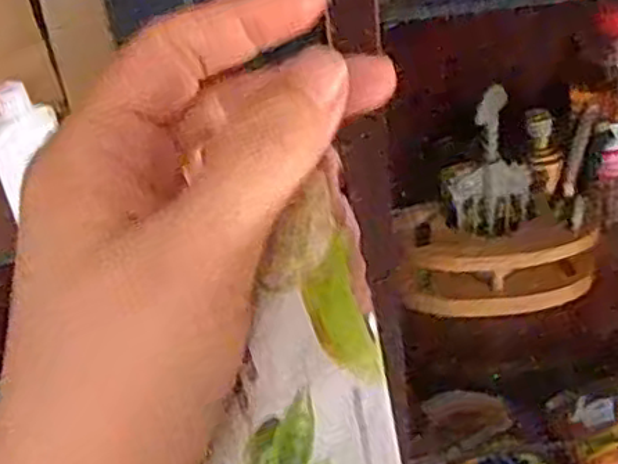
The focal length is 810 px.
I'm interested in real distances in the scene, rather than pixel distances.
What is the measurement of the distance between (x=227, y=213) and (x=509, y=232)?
51.0 cm

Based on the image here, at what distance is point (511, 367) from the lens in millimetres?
802

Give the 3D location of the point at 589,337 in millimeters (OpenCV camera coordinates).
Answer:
(272, 100, 792)

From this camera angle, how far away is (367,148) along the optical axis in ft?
2.14

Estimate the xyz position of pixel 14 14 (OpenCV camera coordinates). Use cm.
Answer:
(-21.4, -15.9, 58.8)

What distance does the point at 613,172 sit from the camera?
669 mm

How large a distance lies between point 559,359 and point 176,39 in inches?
26.92

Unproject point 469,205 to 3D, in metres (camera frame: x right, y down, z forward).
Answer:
(0.126, -0.022, 0.632)

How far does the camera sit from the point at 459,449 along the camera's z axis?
2.607 ft

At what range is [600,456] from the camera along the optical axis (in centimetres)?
79.1

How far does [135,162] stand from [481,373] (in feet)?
2.19

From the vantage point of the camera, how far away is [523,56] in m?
0.65

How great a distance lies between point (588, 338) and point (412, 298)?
0.24 metres

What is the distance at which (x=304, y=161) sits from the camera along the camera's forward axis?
0.585 ft

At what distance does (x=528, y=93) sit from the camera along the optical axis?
25.92 inches

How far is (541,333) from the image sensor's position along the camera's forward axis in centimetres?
80.1
